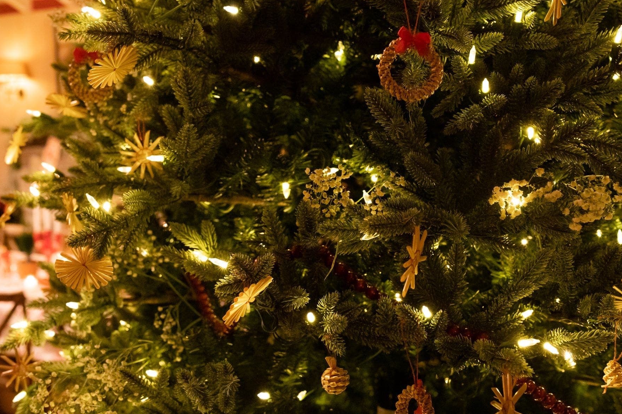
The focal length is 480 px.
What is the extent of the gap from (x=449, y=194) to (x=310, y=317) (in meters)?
0.29

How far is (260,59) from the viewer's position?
0.95 metres

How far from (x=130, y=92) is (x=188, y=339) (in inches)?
21.4

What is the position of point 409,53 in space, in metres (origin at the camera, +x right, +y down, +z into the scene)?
(0.14, -0.22, 0.70)

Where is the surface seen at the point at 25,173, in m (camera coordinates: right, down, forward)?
(-1.90, -0.22, 3.28)

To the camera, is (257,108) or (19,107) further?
(19,107)

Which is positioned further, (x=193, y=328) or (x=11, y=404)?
(x=11, y=404)

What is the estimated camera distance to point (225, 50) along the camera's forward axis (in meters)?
0.85

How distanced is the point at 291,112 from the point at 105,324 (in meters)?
0.70

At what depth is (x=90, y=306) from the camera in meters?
1.09

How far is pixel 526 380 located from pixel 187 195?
0.66 meters

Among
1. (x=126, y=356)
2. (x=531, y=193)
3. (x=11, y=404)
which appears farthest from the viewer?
(x=11, y=404)

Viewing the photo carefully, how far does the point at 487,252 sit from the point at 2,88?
13.4 ft

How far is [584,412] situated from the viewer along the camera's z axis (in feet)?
3.07

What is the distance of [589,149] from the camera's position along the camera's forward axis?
701mm

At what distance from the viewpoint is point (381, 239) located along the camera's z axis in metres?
0.73

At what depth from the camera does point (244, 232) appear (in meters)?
0.98

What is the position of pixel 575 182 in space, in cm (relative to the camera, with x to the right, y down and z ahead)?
(39, -4, 71)

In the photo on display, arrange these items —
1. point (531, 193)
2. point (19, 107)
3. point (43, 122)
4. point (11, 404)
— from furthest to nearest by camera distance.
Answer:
point (19, 107)
point (11, 404)
point (43, 122)
point (531, 193)

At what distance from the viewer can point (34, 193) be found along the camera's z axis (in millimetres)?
1158

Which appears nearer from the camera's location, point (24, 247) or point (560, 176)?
point (560, 176)

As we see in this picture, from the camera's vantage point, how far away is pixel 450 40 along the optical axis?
0.68 m

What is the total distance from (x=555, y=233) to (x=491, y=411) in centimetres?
49
